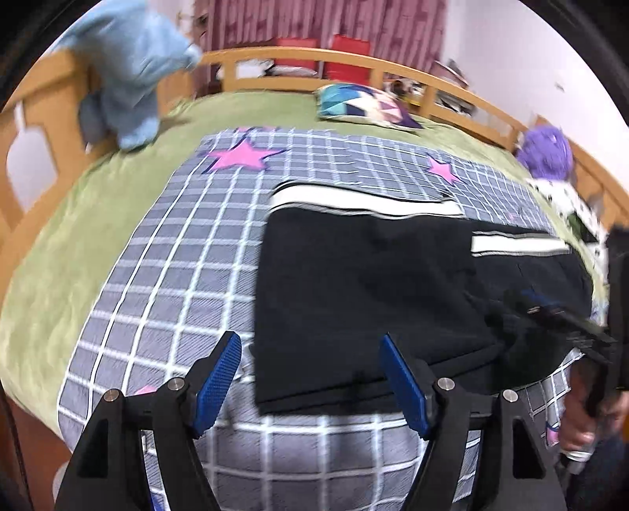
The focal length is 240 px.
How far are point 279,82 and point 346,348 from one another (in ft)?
3.577

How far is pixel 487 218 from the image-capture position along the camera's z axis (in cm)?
38.8

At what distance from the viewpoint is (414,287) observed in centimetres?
21.1

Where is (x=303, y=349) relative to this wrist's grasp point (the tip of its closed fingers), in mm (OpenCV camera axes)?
(-5, 20, 38)

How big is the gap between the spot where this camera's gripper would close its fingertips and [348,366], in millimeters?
52

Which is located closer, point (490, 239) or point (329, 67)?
point (490, 239)

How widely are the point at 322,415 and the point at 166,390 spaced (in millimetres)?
133

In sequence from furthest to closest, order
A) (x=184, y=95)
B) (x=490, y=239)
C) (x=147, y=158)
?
(x=184, y=95)
(x=147, y=158)
(x=490, y=239)

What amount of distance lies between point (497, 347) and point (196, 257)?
0.332 meters

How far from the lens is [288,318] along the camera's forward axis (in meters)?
0.185

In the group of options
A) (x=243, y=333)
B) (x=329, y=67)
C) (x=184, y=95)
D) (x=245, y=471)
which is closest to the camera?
(x=245, y=471)

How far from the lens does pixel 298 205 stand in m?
0.259

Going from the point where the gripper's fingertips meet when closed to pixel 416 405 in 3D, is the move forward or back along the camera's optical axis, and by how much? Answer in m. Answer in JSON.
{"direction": "back", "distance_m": 0.064}

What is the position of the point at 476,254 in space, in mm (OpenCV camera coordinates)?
(233, -26, 283)

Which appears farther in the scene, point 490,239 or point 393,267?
point 490,239

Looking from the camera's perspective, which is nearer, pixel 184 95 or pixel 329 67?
pixel 184 95

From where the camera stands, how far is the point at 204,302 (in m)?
0.213

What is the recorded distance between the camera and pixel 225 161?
40.2 centimetres

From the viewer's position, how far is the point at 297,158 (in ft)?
1.406

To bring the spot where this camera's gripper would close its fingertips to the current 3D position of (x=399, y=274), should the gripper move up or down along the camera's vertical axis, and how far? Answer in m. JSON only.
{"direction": "up", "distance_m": 0.033}

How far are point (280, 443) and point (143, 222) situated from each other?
0.327 metres

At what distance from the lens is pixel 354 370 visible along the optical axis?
0.161 m

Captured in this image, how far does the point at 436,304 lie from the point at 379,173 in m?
0.315

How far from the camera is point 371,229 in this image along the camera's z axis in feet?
0.801

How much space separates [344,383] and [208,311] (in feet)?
0.443

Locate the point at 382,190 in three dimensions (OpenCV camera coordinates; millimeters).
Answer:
(120, -138, 379)

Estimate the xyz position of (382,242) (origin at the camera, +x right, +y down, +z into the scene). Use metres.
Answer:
(0.072, -0.031, 0.236)
